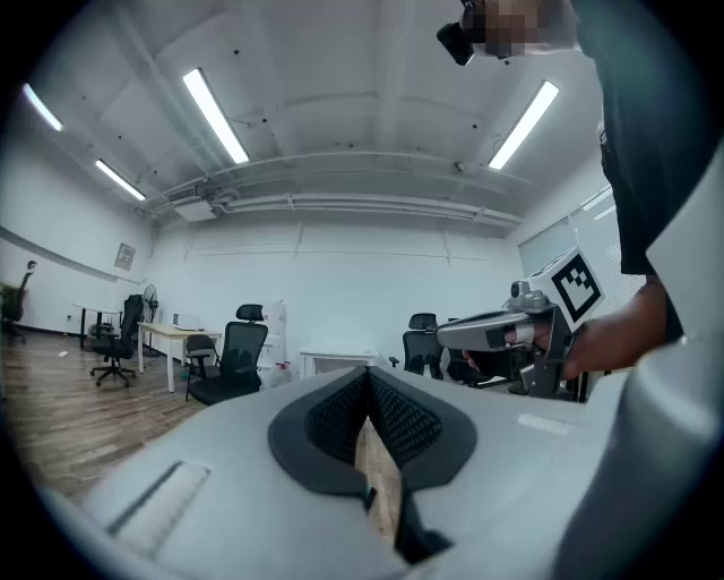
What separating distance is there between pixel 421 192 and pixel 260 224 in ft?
9.397

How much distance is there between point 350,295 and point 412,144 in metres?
2.566

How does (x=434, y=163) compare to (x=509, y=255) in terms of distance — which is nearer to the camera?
(x=434, y=163)

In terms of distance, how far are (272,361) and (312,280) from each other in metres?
1.269

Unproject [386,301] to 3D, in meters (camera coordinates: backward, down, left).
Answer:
(-2.416, 0.204, -0.315)

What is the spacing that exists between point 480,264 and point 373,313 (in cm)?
199.1

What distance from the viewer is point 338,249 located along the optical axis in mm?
2584

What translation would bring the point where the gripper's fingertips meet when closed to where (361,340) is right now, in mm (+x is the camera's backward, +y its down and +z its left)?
(-2191, 678, 47)

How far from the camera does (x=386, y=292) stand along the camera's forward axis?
96.20 inches

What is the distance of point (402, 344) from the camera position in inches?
90.03

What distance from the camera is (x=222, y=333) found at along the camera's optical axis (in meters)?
2.267

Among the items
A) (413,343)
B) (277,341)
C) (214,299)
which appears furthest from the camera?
(214,299)

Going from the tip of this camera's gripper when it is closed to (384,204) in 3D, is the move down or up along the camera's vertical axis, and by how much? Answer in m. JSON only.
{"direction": "up", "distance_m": 1.219}

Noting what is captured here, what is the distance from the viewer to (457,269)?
2.540 metres

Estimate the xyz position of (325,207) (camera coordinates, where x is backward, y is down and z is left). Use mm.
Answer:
(-2359, -1182, 577)

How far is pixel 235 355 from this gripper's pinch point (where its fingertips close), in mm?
1917

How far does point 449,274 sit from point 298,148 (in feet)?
10.283

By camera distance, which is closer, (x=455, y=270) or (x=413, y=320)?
(x=413, y=320)

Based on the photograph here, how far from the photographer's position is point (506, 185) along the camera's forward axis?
7.485 ft

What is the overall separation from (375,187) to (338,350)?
8.418 feet

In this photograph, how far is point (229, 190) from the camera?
2134mm

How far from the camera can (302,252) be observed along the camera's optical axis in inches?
101.18

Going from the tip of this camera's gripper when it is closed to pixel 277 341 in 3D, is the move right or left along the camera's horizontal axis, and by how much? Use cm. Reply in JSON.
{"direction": "left", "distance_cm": 117.9}

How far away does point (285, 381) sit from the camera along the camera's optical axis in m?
1.842

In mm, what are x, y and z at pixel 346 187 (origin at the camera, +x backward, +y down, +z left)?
(-2627, -1688, 295)

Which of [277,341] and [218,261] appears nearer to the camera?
[277,341]

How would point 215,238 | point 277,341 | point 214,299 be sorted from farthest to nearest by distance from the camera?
point 215,238 → point 214,299 → point 277,341
